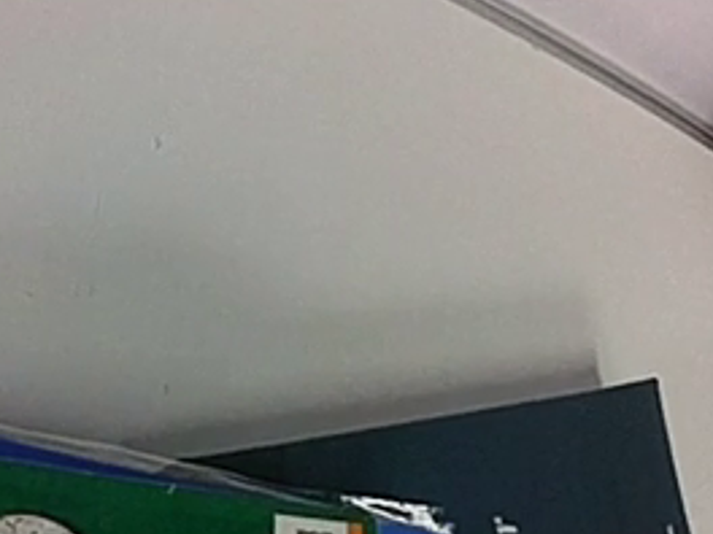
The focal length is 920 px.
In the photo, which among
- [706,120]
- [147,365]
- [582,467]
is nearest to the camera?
[147,365]

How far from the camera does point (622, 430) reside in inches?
16.94

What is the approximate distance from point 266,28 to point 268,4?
0.059ft

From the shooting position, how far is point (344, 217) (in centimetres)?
43.1

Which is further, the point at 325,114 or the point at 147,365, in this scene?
the point at 325,114

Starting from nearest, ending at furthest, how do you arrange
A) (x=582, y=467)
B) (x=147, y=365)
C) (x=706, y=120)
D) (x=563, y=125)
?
1. (x=147, y=365)
2. (x=582, y=467)
3. (x=563, y=125)
4. (x=706, y=120)

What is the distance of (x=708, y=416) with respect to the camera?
54.2 cm

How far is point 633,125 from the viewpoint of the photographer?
614mm

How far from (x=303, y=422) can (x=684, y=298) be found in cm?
30.8

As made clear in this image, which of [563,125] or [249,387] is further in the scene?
[563,125]

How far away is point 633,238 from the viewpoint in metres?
0.561

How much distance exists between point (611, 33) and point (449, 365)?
1.074 feet

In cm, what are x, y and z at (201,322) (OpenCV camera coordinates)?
(-6.3, 2.2, 36.7)

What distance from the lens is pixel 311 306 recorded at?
0.401m

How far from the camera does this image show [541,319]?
48.2cm

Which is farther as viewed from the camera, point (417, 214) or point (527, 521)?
point (417, 214)

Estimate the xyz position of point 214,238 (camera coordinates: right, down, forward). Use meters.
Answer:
(-0.060, -0.012, 0.386)

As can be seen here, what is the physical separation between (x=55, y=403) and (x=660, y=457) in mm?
296

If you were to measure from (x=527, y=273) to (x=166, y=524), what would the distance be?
0.951ft

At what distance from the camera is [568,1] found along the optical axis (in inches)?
23.96

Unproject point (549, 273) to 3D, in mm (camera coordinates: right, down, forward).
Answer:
(106, 3, 501)

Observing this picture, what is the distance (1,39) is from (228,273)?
0.141m

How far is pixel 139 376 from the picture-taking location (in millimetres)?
342
